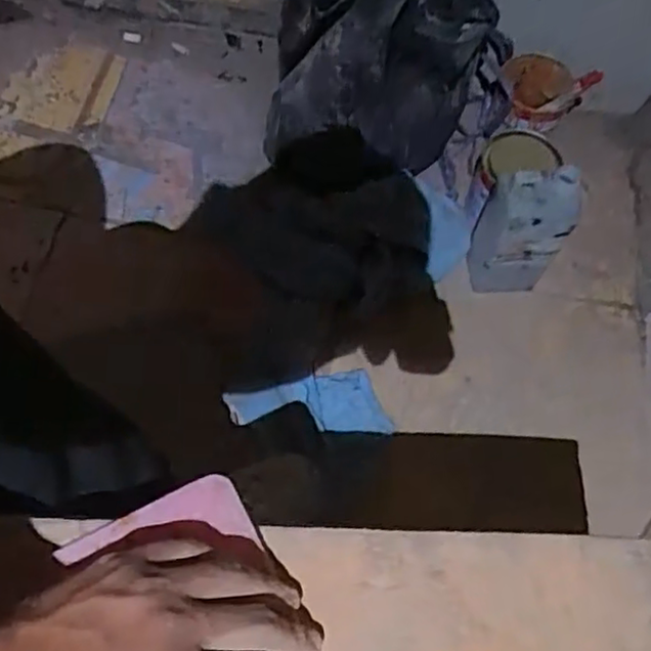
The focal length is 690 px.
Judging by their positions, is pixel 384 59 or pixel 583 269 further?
pixel 583 269

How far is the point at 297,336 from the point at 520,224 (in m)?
0.31

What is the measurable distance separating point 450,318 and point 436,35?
357 millimetres

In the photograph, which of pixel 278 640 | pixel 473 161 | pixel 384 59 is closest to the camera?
pixel 278 640

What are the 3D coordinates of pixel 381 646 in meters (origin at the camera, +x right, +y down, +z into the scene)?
(0.031, 0.176, 0.378)

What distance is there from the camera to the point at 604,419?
2.824ft

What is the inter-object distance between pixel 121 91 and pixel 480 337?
64.3 cm

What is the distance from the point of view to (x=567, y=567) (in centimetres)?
39.6

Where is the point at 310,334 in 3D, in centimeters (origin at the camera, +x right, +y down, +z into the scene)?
(-1.9, 1.1, 90.4)

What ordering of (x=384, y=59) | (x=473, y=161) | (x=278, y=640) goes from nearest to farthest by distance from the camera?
1. (x=278, y=640)
2. (x=384, y=59)
3. (x=473, y=161)

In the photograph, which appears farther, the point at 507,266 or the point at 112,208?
the point at 112,208

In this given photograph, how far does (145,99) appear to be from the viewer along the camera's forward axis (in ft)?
3.49

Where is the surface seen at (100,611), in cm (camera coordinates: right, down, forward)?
(-9.9, 12.5, 30.3)

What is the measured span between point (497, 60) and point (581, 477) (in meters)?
0.59

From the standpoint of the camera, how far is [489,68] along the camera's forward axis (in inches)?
39.74

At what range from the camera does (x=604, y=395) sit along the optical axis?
2.851 ft

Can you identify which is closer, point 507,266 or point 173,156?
point 507,266

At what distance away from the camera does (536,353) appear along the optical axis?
888 millimetres

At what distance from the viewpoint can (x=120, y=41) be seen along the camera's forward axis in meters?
1.11

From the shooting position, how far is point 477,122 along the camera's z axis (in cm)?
105.7

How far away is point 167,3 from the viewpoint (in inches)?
43.38

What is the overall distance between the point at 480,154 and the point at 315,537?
2.390ft

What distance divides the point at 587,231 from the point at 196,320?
0.55m
